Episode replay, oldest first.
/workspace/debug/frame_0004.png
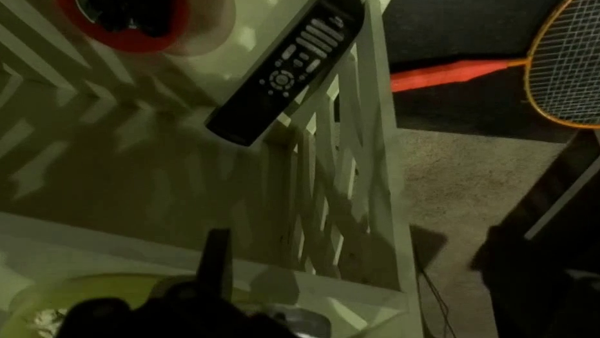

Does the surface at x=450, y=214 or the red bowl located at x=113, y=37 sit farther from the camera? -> The surface at x=450, y=214
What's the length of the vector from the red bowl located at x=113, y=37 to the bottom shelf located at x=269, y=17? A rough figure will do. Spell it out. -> One hundred fifty-one millimetres
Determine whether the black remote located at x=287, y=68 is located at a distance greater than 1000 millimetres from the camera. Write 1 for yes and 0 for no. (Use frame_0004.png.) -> 0
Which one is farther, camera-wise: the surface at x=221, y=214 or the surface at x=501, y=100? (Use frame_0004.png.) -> The surface at x=501, y=100
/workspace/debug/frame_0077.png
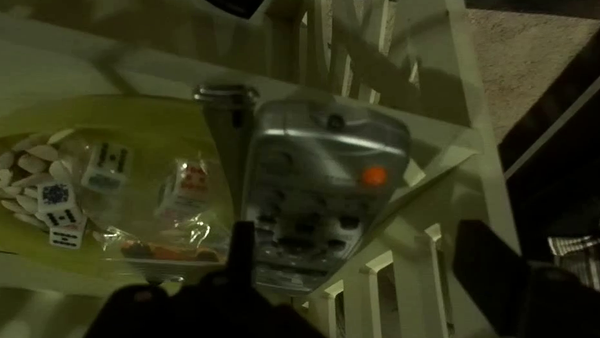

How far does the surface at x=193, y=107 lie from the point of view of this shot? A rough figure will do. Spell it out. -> One hundred seventy millimetres
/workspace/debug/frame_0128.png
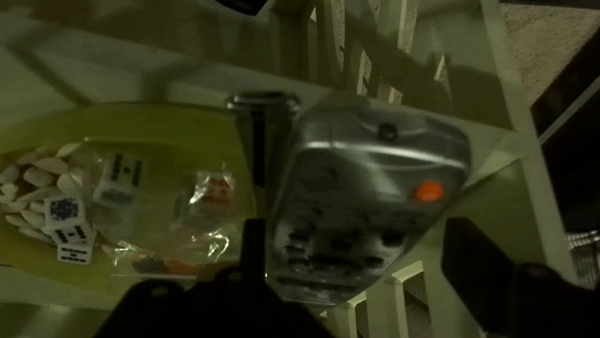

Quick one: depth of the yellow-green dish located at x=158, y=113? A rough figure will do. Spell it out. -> One hundred fifty-two millimetres
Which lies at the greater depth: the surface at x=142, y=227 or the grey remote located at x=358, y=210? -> The surface at x=142, y=227
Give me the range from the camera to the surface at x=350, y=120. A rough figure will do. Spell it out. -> One hundred nineteen millimetres
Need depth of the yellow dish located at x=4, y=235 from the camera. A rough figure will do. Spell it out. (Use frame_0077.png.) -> Two hundred thirty-seven millimetres
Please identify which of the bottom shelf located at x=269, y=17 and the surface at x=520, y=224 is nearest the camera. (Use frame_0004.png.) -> The bottom shelf located at x=269, y=17
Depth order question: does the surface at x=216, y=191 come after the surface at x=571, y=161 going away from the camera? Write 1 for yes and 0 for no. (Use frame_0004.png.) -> 0
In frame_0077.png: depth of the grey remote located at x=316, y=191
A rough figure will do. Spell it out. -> One hundred fifty-two millimetres
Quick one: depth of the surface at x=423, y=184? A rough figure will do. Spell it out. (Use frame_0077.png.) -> Two hundred twenty-nine millimetres
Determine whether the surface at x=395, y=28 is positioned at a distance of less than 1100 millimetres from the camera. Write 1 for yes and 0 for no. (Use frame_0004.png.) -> 1
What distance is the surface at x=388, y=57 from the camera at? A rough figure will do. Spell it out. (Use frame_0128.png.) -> Three hundred twenty-one millimetres
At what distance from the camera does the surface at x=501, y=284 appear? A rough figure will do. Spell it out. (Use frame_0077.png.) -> One hundred thirty-four millimetres
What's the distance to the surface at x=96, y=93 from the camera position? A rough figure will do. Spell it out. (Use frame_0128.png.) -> One hundred forty-nine millimetres
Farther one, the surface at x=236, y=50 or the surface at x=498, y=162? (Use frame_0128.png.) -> The surface at x=236, y=50
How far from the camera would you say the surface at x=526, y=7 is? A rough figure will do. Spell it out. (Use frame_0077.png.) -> Six hundred thirty-nine millimetres
